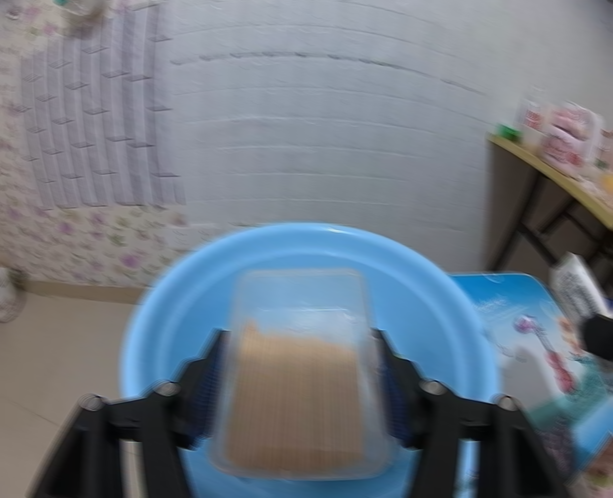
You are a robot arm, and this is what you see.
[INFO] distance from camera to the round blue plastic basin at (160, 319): 16.7 cm
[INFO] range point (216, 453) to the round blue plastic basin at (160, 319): 12.5 cm
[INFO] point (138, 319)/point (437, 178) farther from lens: point (437, 178)
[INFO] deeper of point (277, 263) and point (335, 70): point (335, 70)
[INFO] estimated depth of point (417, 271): 22.9 cm
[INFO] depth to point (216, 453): 6.9 cm
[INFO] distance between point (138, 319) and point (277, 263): 14.2 cm
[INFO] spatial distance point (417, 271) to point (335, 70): 54.3 cm
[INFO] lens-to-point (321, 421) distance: 8.2 cm
